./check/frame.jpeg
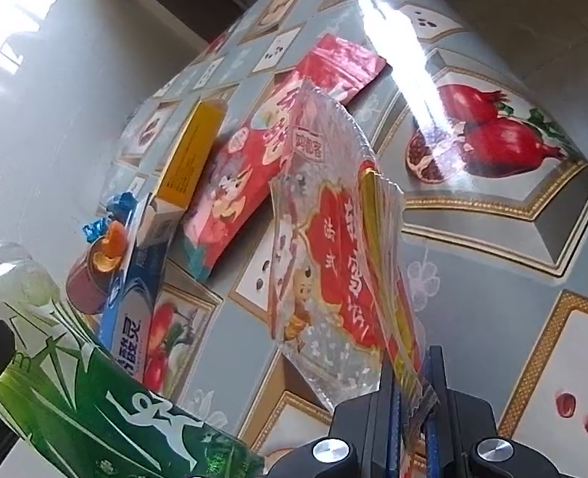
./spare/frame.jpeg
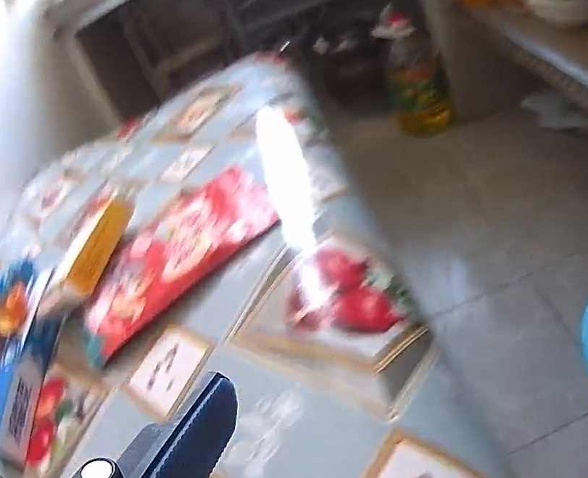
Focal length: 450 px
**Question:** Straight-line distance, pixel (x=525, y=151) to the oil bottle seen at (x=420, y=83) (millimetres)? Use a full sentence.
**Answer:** Taking depth into account, pixel (x=525, y=151) and the oil bottle seen at (x=420, y=83) are 323 millimeters apart.

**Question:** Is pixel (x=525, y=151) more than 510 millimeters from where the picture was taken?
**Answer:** yes

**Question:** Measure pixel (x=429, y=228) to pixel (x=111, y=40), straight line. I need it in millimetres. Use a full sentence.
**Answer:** Between pixel (x=429, y=228) and pixel (x=111, y=40), the distance is 1241 millimeters.

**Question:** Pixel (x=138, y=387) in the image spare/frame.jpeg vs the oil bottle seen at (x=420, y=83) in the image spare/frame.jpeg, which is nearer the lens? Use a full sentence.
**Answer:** Pixel (x=138, y=387) in the image spare/frame.jpeg and the oil bottle seen at (x=420, y=83) in the image spare/frame.jpeg differ in depth, and the closer of them is pixel (x=138, y=387) in the image spare/frame.jpeg.

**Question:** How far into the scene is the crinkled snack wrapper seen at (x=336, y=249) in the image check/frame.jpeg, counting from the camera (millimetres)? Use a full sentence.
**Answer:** The crinkled snack wrapper seen at (x=336, y=249) in the image check/frame.jpeg is at a depth of 150 millimeters.

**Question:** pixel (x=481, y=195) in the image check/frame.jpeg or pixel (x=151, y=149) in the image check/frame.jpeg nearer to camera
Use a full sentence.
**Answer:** When pixel (x=481, y=195) in the image check/frame.jpeg and pixel (x=151, y=149) in the image check/frame.jpeg are compared by distance to the camera, the closer is pixel (x=481, y=195) in the image check/frame.jpeg.

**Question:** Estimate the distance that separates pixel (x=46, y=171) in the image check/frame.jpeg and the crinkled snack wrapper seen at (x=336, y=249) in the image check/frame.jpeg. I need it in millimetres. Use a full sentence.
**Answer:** The distance from pixel (x=46, y=171) in the image check/frame.jpeg to the crinkled snack wrapper seen at (x=336, y=249) in the image check/frame.jpeg is 729 millimeters.

